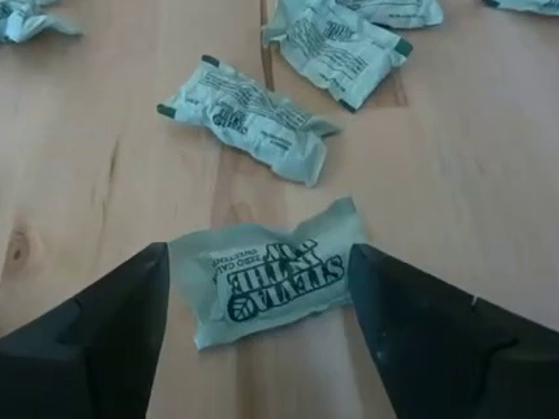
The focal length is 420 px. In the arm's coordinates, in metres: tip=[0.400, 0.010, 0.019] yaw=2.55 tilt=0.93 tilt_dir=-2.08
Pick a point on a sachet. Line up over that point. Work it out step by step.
Sachet: pixel (207, 309)
Going straight down, the gripper lands at: (262, 268)
Error right in the image ≈ -0.015 m
Error up in the image ≈ -0.009 m
Image right, in the arm's axes = (cos(yaw), sin(yaw)) = (cos(2.55), sin(2.55)) = (-0.830, 0.558)
Image up, in the arm's axes = (-sin(yaw), cos(yaw)) = (-0.558, -0.830)
Move = error right × image right + error up × image up = -0.015 × (-0.830, 0.558) + (-0.009) × (-0.558, -0.830) = (0.017, -0.001) m
New position = tip + move = (0.400, 0.010) + (0.017, -0.001) = (0.417, 0.009) m
Length of the move = √(0.017² + (-0.001)²) = 0.017 m
Lined up to begin with (within 0.02 m)? 0.017 < 0.02, so yes
